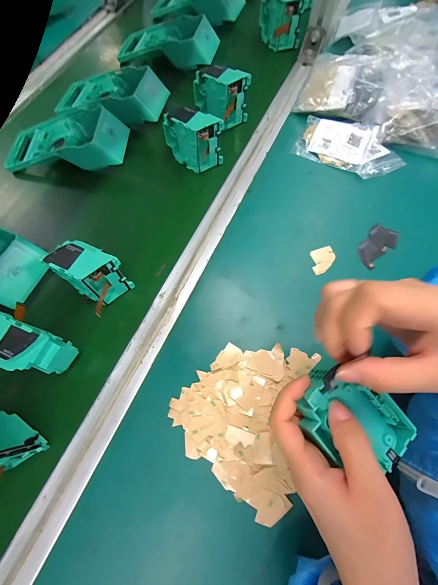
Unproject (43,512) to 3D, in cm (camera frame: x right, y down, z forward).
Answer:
(-17.1, 21.4, 25.8)

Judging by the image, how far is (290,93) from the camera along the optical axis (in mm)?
472

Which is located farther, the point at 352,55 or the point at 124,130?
the point at 352,55

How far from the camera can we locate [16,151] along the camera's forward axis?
41.9cm

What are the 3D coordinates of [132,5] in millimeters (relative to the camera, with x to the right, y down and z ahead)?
(-190, -632, 587)

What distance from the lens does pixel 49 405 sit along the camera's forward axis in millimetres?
298

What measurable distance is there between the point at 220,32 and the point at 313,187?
43.1 cm

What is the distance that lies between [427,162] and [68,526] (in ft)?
2.153

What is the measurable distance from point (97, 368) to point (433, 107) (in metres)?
0.590

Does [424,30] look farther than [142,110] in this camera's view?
Yes

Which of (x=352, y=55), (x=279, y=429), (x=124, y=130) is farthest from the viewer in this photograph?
(x=352, y=55)

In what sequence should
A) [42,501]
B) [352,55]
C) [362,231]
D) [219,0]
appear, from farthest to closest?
[219,0] → [352,55] → [362,231] → [42,501]

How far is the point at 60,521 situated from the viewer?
25.5 cm

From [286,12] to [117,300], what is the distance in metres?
0.582

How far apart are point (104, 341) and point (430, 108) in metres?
0.563

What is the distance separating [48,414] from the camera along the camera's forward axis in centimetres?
29.6

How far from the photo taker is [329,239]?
1.234 feet

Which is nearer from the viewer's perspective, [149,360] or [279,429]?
[279,429]

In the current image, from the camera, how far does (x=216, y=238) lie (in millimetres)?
369

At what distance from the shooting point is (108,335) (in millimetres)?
338

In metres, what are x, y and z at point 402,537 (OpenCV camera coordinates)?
(0.104, 0.139, 0.151)

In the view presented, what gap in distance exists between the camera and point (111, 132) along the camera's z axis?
1.287ft

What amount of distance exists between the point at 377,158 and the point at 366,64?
171 millimetres
